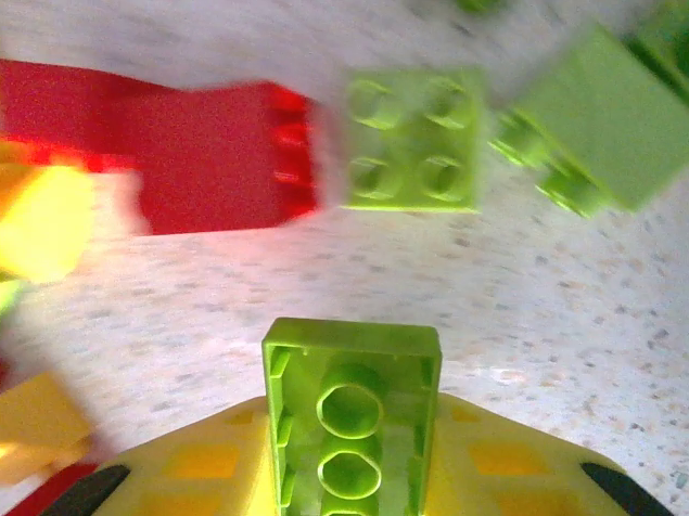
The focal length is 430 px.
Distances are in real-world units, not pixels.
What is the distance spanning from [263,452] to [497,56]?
0.10 meters

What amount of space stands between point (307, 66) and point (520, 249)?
0.08 meters

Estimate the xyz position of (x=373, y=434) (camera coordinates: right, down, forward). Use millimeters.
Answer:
(5, 33, 78)

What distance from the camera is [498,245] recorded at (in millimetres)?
117

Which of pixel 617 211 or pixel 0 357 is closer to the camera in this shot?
pixel 617 211

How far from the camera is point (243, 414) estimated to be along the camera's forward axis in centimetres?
8.0

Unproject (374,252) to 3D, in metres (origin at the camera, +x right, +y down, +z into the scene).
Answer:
(0.009, -0.002, 0.124)

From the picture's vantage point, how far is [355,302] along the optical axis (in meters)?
0.13

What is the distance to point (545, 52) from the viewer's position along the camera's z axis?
10.4 cm

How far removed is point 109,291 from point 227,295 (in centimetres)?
4.4

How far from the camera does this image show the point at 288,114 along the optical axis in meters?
0.10

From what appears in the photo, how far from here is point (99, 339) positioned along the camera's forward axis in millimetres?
152

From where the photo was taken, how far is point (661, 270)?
0.11 m

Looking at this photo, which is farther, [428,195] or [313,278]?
[313,278]

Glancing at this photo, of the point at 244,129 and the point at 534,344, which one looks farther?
the point at 534,344

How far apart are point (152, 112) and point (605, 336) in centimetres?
13.0

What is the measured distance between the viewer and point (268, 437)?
74 millimetres
